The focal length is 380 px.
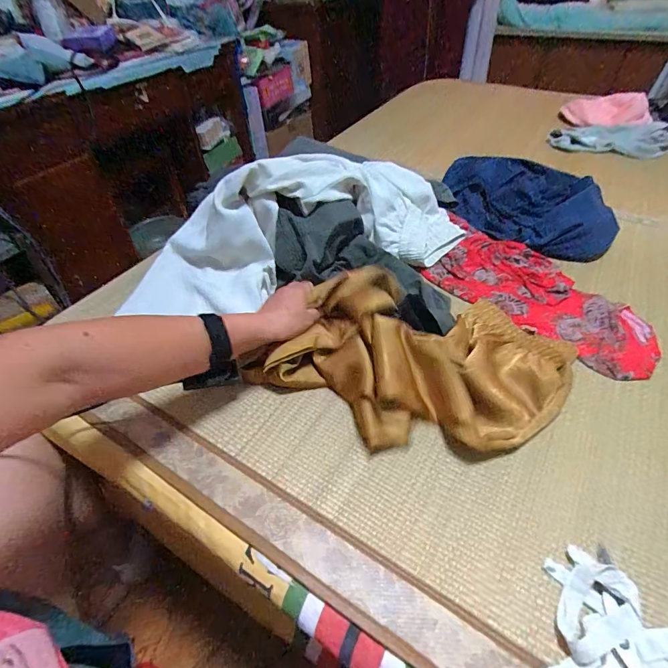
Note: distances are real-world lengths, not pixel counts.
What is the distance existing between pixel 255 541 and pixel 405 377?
252 mm

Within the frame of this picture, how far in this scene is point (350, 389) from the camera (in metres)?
0.516

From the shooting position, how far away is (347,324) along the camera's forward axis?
21.47 inches

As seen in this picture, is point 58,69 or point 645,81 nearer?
point 58,69

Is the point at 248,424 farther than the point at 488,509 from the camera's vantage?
Yes

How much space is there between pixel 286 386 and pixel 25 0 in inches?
53.87

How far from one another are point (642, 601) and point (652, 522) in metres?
0.081

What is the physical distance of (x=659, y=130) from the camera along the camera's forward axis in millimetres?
1010

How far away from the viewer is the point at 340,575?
1.236ft

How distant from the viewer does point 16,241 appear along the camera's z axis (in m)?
1.052

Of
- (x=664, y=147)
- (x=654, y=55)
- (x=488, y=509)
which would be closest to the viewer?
(x=488, y=509)

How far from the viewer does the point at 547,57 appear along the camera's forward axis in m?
2.107

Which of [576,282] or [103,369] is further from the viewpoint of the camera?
[576,282]

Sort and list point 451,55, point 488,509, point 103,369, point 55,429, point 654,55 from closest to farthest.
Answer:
1. point 103,369
2. point 488,509
3. point 55,429
4. point 451,55
5. point 654,55

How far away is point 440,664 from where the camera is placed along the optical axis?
0.330 metres

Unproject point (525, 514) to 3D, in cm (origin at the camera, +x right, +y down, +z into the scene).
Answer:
(20.8, 19.6, 41.3)

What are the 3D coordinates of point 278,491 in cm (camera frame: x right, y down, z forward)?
(-6.4, 18.2, 43.9)

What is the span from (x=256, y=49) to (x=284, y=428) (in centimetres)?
176.6

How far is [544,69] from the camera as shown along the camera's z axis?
84.65 inches

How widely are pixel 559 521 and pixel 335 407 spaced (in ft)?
0.922

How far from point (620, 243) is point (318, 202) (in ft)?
1.937

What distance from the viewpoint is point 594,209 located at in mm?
730

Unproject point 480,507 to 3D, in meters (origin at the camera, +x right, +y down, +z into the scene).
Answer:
(0.163, 0.193, 0.423)
